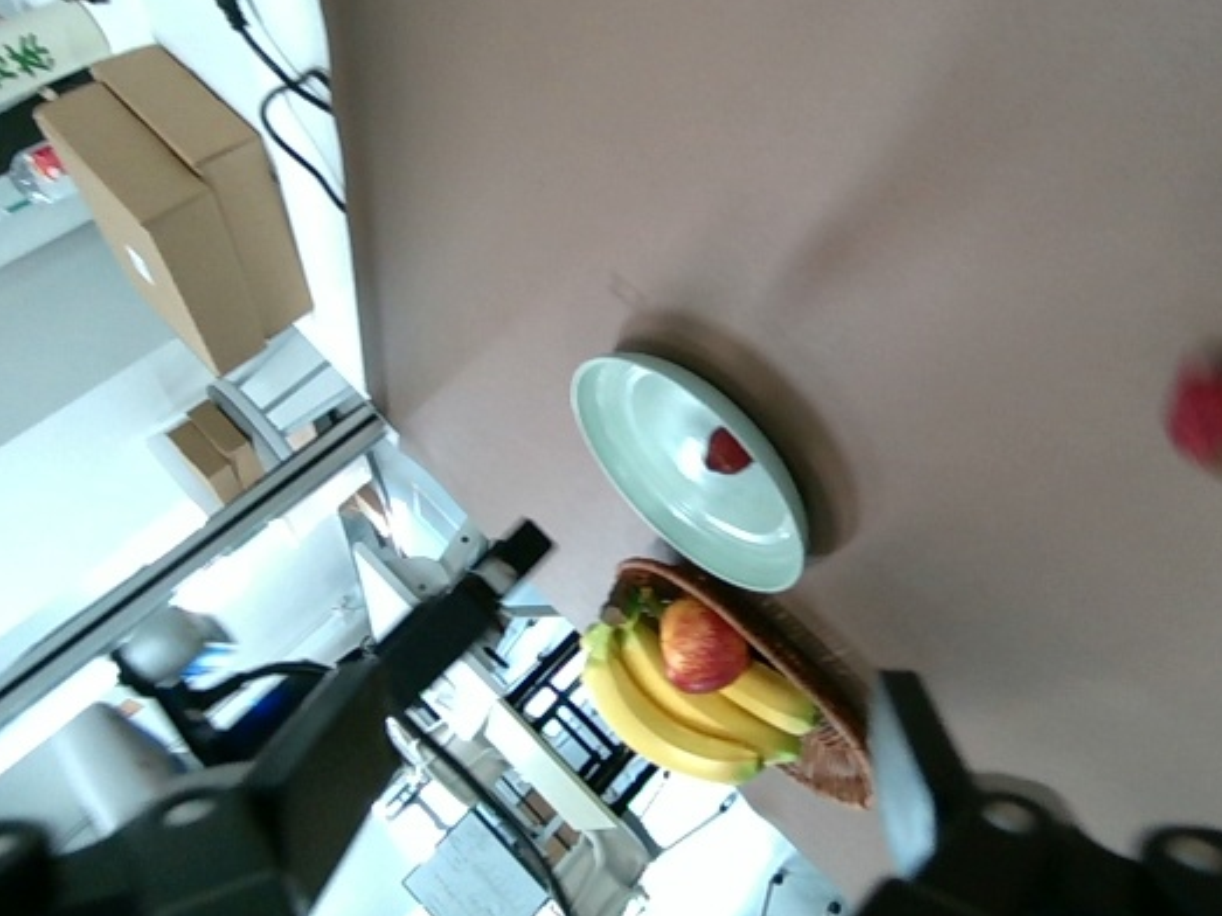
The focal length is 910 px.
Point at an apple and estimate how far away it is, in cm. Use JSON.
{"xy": [704, 646], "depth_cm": 67.3}
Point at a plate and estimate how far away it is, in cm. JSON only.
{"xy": [648, 459], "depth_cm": 63.3}
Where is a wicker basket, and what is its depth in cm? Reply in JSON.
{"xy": [821, 699], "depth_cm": 65.5}
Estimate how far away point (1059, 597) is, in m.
0.44
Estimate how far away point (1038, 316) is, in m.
0.35
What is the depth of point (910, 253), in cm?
37.3
